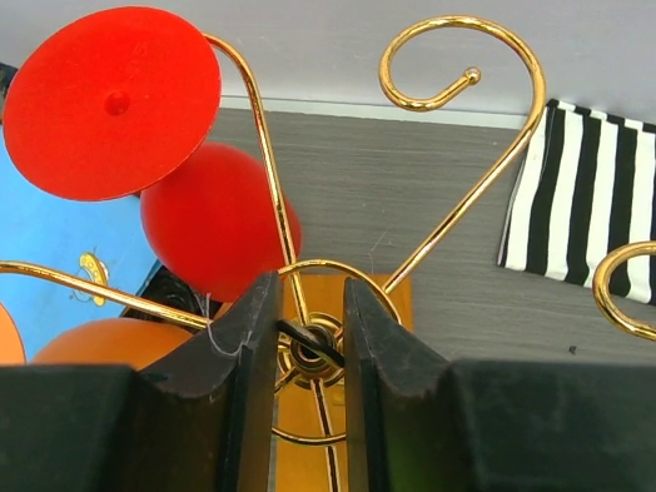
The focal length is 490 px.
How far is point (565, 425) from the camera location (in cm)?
3.3

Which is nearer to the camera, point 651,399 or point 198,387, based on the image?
point 651,399

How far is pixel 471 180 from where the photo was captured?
1.696ft

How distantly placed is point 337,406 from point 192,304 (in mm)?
155

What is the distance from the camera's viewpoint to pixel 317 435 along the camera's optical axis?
0.422m

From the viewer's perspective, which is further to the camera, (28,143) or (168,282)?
(168,282)

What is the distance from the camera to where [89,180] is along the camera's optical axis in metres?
0.150

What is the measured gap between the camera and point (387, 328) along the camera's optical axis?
0.101 meters

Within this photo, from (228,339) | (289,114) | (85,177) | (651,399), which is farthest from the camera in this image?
(289,114)

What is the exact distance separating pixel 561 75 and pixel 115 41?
0.461 m

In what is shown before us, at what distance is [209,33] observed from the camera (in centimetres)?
48.8

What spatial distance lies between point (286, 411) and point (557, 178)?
35.2 centimetres

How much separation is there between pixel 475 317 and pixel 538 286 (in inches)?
2.77

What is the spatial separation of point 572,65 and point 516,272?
21.0cm

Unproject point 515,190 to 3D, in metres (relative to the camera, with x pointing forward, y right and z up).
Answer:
(0.504, 0.191, 0.057)

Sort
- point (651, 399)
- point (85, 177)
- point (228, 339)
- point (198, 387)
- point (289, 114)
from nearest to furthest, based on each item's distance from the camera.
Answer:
point (651, 399) < point (198, 387) < point (228, 339) < point (85, 177) < point (289, 114)

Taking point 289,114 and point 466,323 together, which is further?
point 289,114

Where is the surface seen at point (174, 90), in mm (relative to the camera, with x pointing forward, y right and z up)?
(160, -51, 52)

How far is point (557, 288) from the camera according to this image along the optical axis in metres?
0.476

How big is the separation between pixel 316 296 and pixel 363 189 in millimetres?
127

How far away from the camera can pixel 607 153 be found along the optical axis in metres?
0.511

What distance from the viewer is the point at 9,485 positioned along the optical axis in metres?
0.030

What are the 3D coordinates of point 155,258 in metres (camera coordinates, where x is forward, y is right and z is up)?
(0.410, -0.146, -0.010)
